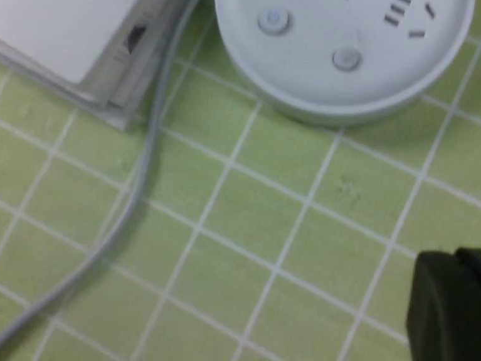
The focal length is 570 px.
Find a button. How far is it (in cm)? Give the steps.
Pixel: (273, 17)
Opposite edges: (258, 21), (289, 21)
Size in pixels = 289 − 258 = 31 px
Actual size ≈ 1.6 cm
Depth = focal length × actual size / size in pixels = 570 × 1.6 / 31 = 29.4 cm
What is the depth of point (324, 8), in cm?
29.5
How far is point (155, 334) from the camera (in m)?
0.306
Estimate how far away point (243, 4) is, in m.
0.300
